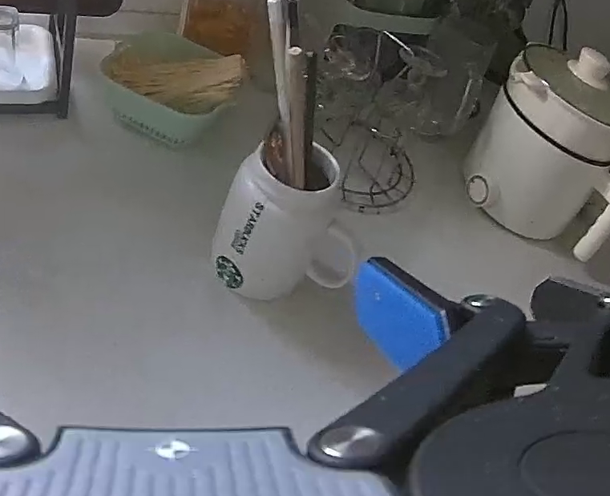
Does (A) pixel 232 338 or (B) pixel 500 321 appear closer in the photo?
(B) pixel 500 321

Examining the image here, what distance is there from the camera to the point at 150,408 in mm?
432

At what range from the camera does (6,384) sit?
1.310 feet

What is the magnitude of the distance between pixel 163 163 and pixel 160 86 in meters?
0.082

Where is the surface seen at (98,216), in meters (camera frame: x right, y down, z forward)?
(-0.190, -0.027, 0.535)

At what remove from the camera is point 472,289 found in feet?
2.090

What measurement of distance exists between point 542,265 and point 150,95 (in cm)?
50.5

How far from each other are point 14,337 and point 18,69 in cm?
33.2

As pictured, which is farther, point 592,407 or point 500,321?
point 500,321

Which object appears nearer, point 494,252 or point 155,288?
point 155,288

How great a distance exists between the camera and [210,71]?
1.990 ft

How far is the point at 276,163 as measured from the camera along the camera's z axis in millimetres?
455

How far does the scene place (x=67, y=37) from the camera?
53.3 cm

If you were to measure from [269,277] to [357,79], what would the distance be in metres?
0.250

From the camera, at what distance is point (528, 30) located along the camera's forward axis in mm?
987

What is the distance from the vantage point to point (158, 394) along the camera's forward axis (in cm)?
44.2

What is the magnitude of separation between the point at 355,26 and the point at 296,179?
1.156ft

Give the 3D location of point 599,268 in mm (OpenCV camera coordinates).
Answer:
(398, 45, 740)

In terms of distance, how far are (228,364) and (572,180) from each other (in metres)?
0.444

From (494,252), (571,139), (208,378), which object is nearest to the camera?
(208,378)

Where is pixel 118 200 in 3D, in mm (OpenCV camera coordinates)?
(-178, -44, 555)

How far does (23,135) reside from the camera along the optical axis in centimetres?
56.7

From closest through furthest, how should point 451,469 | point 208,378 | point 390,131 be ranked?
point 451,469, point 208,378, point 390,131
